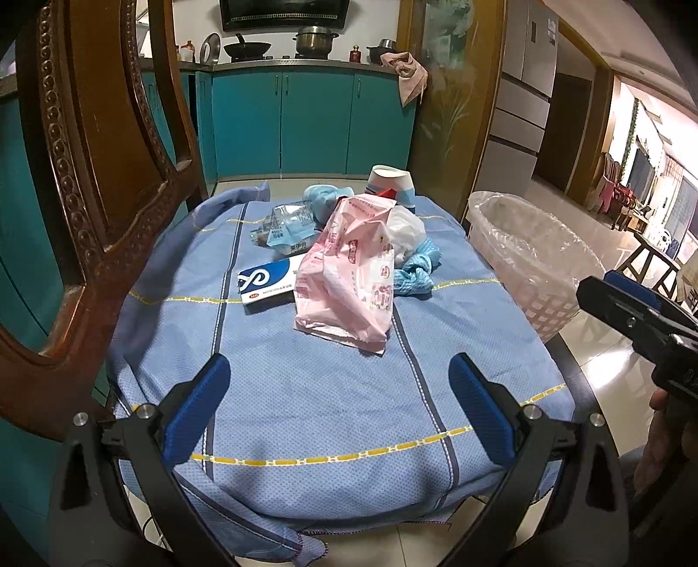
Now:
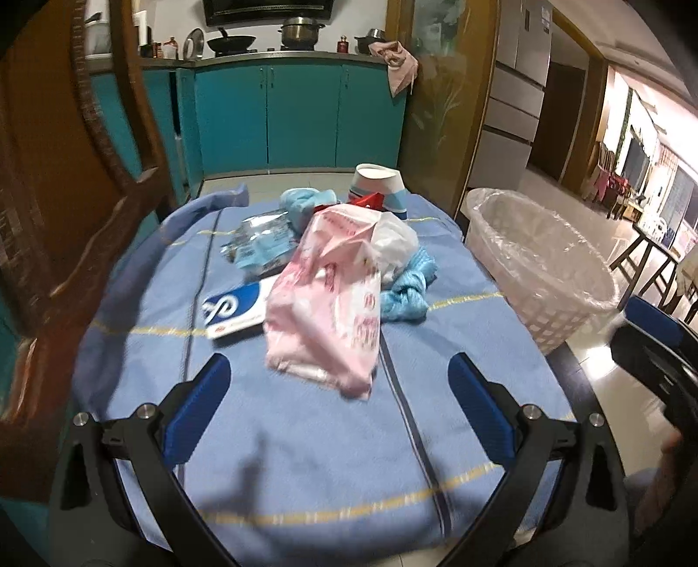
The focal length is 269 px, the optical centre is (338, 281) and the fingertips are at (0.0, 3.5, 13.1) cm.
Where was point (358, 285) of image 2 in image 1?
[375, 259]
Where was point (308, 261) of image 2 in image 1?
[336, 237]
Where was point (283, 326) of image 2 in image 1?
[311, 292]
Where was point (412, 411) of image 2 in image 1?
[421, 369]
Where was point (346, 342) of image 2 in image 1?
[366, 304]
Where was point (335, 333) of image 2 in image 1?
[356, 296]
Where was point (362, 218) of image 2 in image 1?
[380, 204]
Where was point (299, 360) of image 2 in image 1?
[324, 322]
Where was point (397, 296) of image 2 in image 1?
[407, 274]
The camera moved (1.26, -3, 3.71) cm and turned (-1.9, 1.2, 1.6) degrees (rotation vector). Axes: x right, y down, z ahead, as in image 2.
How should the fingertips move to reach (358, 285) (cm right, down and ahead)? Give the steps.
Match in image 1: (375, 259)
Lens distortion: small
With the camera's turn undone = (375, 259) rotated by (1.9, -1.2, -1.6) degrees = (369, 249)
Parallax in y = 249 - 285 = -36 px
Pixels from centre = 249 - 281 = -32 px
Depth = (focal length * move down - pixels from centre * move ahead) / parallax = (269 * (-3) - (-32) * 3.71) / (-36) = (-807 - (-118.72)) / (-36) = -688.28 / (-36) = 19.1 cm
Right of the camera = (x - centre x) * depth / focal length = (358 - 338) * 19.1 / 269 = 1.4 cm
Down from the camera = (y - centre y) * depth / focal length = (285 - 281) * 19.1 / 269 = 0.3 cm
From the fingertips = (right, down, depth) - fingertips = (1.4, 0.3, 19.1) - (0.0, 3.5, 13.1) = (1.4, -3.2, 6.0) cm
If I closed now, would that point be between the fingertips? no
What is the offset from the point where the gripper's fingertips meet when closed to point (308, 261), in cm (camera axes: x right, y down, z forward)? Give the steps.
Match in image 1: (336, 237)
Lens distortion: small
With the camera's turn undone = (336, 237) rotated by (1.9, -1.2, -1.6) degrees = (329, 228)
Parallax in y = 228 - 261 = -33 px
Pixels from centre = 228 - 281 = -53 px
Depth = (focal length * move down - pixels from centre * move ahead) / parallax = (269 * (-3) - (-53) * 3.71) / (-33) = (-807 - (-196.63)) / (-33) = -610.37 / (-33) = 18.5 cm
Right of the camera = (x - centre x) * depth / focal length = (308 - 338) * 18.5 / 269 = -2.1 cm
Down from the camera = (y - centre y) * depth / focal length = (261 - 281) * 18.5 / 269 = -1.4 cm
From the fingertips = (right, down, depth) - fingertips = (-2.1, -1.4, 18.5) - (0.0, 3.5, 13.1) = (-2.1, -4.9, 5.4) cm
If I closed now, would that point be between the fingertips? no
